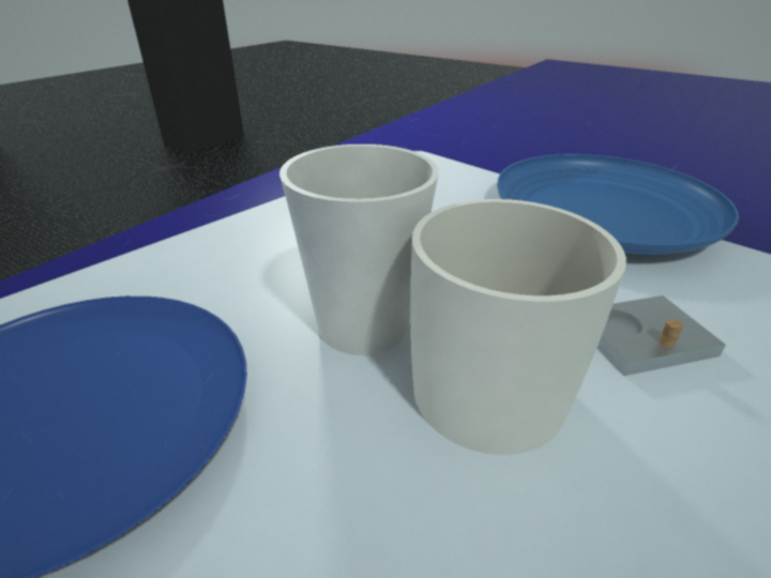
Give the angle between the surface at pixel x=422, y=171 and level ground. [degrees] 83
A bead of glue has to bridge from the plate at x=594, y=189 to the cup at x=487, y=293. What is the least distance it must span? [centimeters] 11.6
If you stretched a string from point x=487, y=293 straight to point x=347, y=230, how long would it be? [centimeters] 7.7
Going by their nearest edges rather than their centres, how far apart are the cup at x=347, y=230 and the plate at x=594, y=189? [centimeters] 13.1
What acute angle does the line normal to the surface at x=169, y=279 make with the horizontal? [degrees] 90
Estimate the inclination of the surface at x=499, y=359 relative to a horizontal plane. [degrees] 88
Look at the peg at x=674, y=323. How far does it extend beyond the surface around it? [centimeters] 1.3
